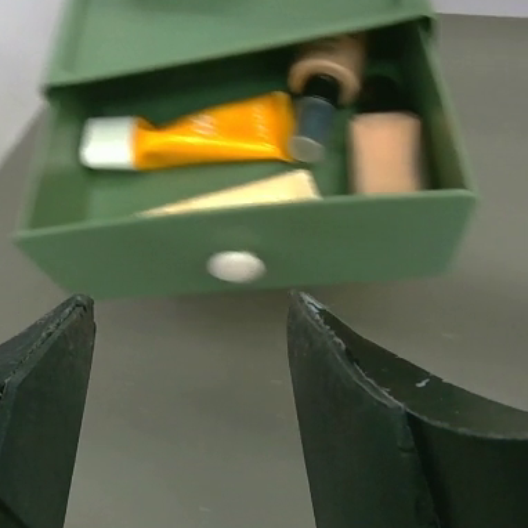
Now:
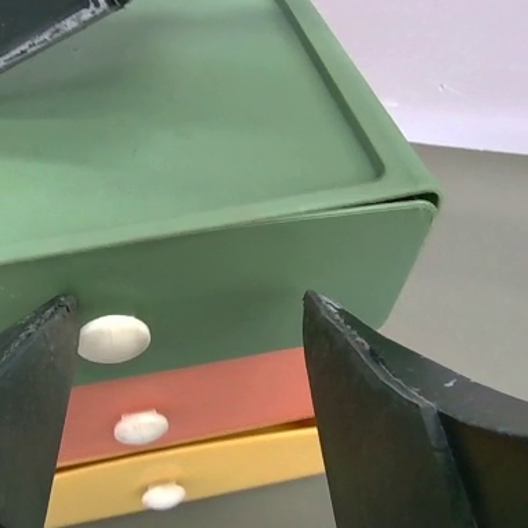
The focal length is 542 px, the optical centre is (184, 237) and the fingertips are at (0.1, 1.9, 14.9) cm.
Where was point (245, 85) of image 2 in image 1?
out of view
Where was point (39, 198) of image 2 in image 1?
[196, 34]
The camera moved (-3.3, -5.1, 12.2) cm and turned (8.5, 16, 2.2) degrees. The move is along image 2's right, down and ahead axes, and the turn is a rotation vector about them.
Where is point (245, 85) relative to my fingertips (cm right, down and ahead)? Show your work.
Same point in image 1: out of view, so can't triangulate
Estimated depth ≈ 17.8 cm
Right of the camera = (x - centre x) * depth / focal length = (245 - 184) * 17.8 / 542 = 2.0 cm
Down from the camera = (y - centre y) * depth / focal length = (85 - 237) * 17.8 / 542 = -5.0 cm
From the fingertips = (right, down, depth) - fingertips = (2.0, -5.0, 17.8) - (0.1, 1.9, 14.9) = (1.9, -6.9, 2.9) cm
Between the fingers? no
